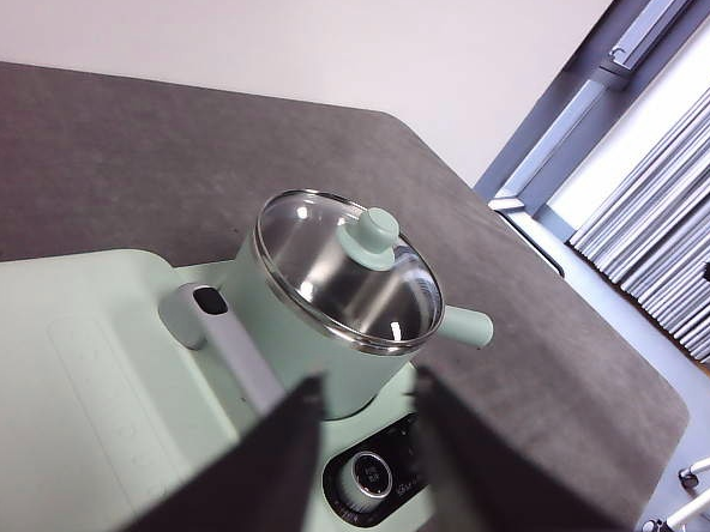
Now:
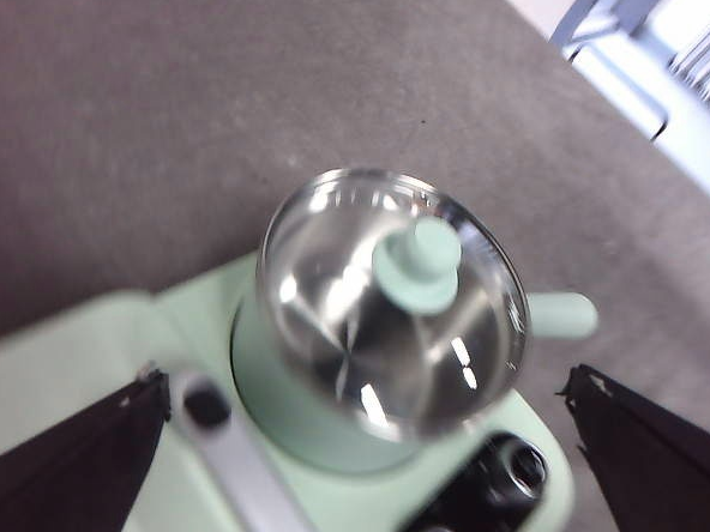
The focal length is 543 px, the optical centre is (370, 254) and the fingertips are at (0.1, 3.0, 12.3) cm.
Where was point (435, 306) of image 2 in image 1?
[379, 266]
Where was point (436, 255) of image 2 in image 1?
[384, 226]
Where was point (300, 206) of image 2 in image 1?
[283, 201]
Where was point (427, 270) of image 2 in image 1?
[376, 236]
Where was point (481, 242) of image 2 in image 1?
[411, 252]
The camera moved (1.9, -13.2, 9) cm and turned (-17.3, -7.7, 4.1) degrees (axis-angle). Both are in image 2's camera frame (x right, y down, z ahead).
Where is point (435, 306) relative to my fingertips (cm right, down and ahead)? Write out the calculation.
Match in image 1: (379, 266)
Lens distortion: small
Corrected for the turn = (379, 266) rotated by (17.3, 7.7, -4.1) degrees = (450, 94)
Shift in y = 94 - 306 = -212 px
Pixels from centre = 94 - 254 = -160 px
Depth = (focal length · move down - pixels from centre · move ahead) / shift = (543 · (-13.2) - (-160) · 9) / (-212) = (-7167.6 - (-1440)) / (-212) = -5727.6 / (-212) = 27.0 cm
Right of the camera = (x - centre x) · depth / focal length = (435 - 370) · 27.0 / 543 = 3.2 cm
Down from the camera = (y - centre y) · depth / focal length = (306 - 254) · 27.0 / 543 = 2.6 cm
From the fingertips = (right, down, depth) - fingertips = (3.2, 2.6, 27.0) - (0.1, 3.0, 12.3) = (3.1, -0.4, 14.7) cm
Between the fingers? no
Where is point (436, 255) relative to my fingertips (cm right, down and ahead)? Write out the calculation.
Match in image 1: (384, 226)
Lens distortion: small
Corrected for the turn = (384, 226) rotated by (17.3, 7.7, -4.1) degrees = (453, 48)
Shift in y = 48 - 255 = -207 px
Pixels from centre = 48 - 254 = -206 px
Depth = (focal length · move down - pixels from centre · move ahead) / shift = (543 · (-13.2) - (-206) · 9) / (-207) = (-7167.6 - (-1854)) / (-207) = -5313.6 / (-207) = 25.7 cm
Right of the camera = (x - centre x) · depth / focal length = (436 - 370) · 25.7 / 543 = 3.1 cm
Down from the camera = (y - centre y) · depth / focal length = (255 - 254) · 25.7 / 543 = 0.0 cm
From the fingertips = (right, down, depth) - fingertips = (3.1, 0.0, 25.7) - (0.1, 3.0, 12.3) = (3.0, -3.0, 13.4) cm
Between the fingers? no
